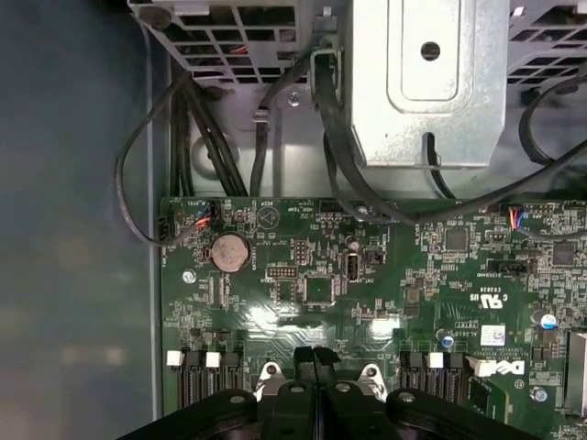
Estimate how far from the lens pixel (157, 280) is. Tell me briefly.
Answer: Somewhere near 20.4 cm.
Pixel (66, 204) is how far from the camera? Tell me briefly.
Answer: Approximately 12.6 cm.
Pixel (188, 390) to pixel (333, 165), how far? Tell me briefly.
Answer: Somewhere around 15.1 cm.
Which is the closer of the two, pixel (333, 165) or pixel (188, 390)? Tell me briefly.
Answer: The nearer one is pixel (333, 165).
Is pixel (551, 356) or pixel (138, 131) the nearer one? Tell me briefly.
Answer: Pretty sure it's pixel (138, 131).
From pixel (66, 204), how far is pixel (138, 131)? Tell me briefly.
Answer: Close to 5.6 cm.
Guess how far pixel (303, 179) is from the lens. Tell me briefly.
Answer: Looks like 21.1 cm.
